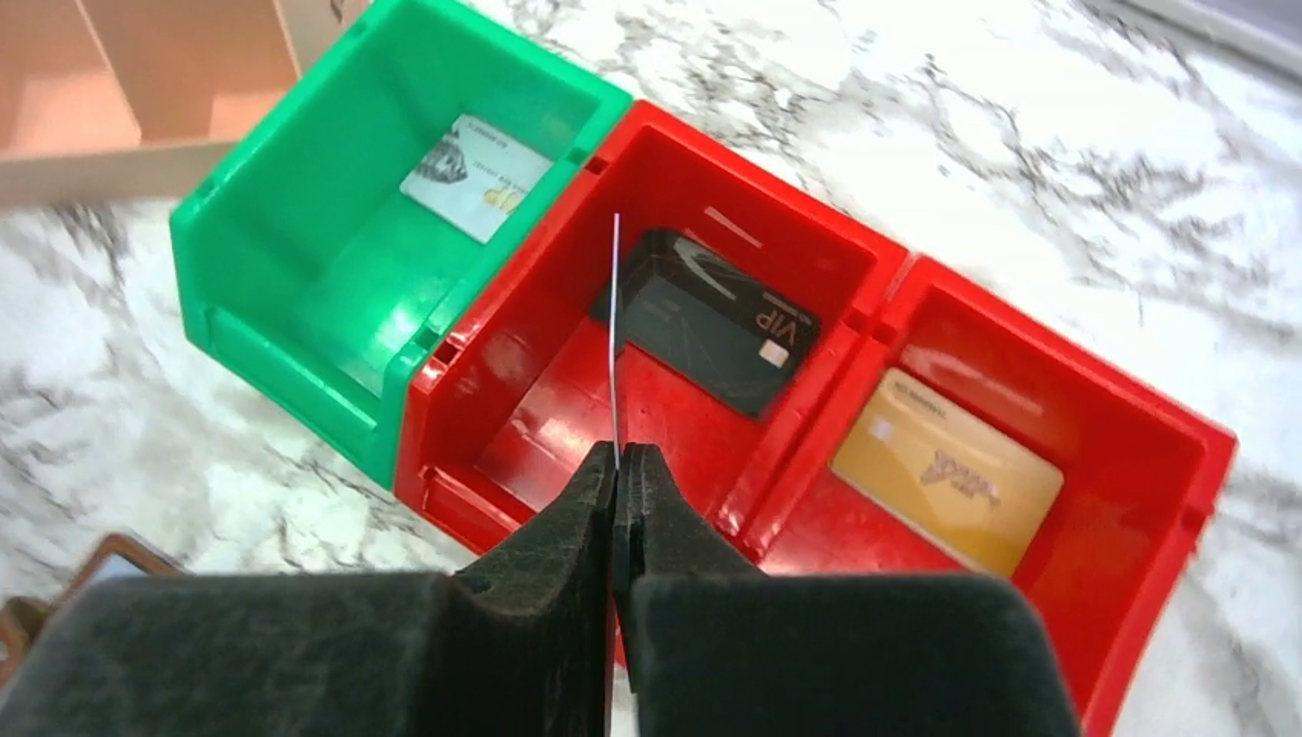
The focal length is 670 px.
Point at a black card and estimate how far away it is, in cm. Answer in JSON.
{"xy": [730, 333], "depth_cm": 30.1}
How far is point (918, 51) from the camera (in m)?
0.35
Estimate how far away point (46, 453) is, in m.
0.31
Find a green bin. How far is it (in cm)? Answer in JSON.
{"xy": [341, 246], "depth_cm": 32.2}
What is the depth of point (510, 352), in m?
0.26
